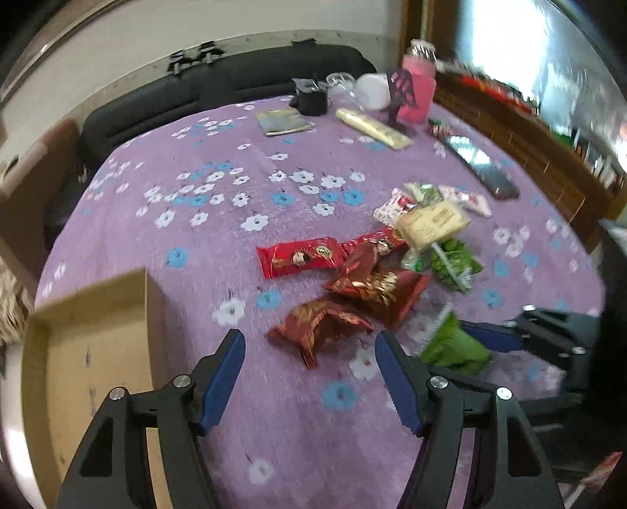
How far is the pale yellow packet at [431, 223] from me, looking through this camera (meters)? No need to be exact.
0.19 meters
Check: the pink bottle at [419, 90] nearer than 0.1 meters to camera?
No
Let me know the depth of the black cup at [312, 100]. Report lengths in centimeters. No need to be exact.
37 centimeters
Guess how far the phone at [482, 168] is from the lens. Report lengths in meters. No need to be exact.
0.29 meters
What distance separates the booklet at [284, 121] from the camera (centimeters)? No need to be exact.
37 centimeters
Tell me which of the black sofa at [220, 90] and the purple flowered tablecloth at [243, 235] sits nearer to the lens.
The purple flowered tablecloth
